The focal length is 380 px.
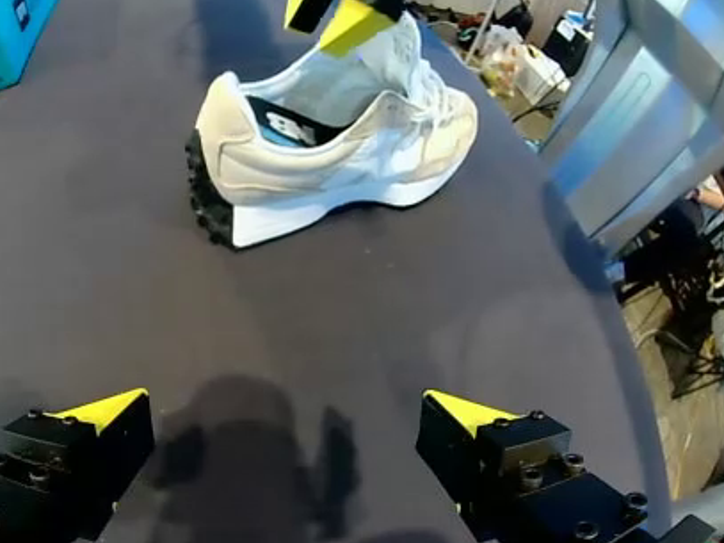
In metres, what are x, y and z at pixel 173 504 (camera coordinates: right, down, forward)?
(-0.111, 0.152, 0.184)

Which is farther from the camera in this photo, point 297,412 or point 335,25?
point 297,412

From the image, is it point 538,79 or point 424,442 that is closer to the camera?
point 424,442

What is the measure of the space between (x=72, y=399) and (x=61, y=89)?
36.2cm

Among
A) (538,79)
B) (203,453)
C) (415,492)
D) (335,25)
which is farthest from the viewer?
(538,79)

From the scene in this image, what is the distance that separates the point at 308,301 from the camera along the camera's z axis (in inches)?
10.80

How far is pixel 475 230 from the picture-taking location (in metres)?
0.354

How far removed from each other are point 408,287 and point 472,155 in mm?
198

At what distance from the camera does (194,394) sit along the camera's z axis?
221 millimetres

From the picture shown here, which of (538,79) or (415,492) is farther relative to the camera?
(538,79)

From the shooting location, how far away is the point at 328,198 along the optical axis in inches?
11.07

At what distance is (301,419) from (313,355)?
0.152 feet

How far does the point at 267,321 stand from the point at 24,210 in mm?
247

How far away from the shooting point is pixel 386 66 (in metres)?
0.265

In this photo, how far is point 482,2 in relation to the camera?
7.180 ft

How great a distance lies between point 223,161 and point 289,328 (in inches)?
4.87

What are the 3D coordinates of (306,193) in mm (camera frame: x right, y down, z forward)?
(-38, -55, 260)

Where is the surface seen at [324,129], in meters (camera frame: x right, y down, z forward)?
(-0.028, -0.115, 0.289)

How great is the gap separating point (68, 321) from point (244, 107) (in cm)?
19.8

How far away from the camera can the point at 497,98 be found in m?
1.932

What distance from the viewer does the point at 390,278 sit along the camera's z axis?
0.993ft

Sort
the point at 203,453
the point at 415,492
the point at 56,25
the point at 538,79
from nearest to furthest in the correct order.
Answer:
the point at 203,453 < the point at 415,492 < the point at 56,25 < the point at 538,79

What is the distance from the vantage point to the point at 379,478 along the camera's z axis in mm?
232
